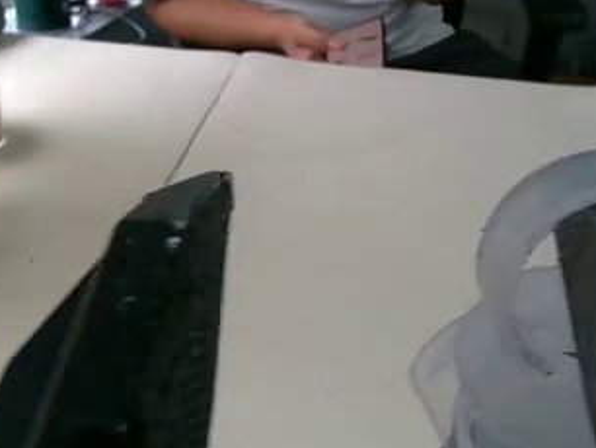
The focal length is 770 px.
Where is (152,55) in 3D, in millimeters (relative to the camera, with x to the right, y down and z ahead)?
(-135, -158, 710)

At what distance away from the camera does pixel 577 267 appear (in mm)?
94

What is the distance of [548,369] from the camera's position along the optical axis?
0.378ft

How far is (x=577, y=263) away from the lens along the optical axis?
0.094 meters

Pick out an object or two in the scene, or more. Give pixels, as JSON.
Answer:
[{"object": "white plunger ring", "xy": [511, 240]}]

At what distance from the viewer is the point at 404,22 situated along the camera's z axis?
3.352ft

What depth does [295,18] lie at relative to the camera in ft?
3.199

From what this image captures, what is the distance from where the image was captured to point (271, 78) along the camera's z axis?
67.5 cm

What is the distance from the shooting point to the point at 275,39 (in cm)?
98.2

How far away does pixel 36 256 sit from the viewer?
1.434 feet
